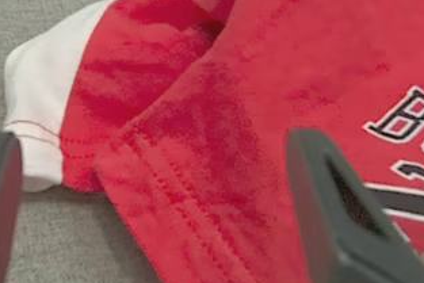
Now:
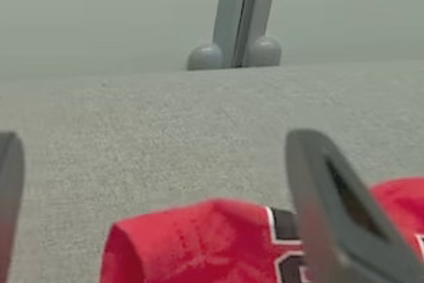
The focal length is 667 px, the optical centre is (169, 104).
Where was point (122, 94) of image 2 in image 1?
out of view
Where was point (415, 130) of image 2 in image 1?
out of view
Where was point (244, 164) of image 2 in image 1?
out of view
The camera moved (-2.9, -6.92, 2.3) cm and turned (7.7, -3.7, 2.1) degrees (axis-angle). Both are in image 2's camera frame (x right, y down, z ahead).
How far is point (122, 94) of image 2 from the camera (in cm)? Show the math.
In image 1: out of view, so can't triangulate
Estimated depth ≈ 38.2 cm
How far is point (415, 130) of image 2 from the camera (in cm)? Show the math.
In image 1: out of view, so can't triangulate
Estimated depth ≈ 36.2 cm
